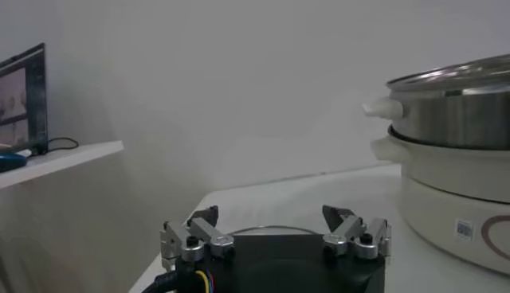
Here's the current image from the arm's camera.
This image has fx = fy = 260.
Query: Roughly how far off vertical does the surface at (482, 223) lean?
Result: roughly 7 degrees
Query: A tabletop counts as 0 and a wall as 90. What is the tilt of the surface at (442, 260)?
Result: roughly 0 degrees
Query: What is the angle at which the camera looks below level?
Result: roughly 11 degrees
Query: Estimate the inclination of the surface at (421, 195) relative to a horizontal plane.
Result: roughly 86 degrees
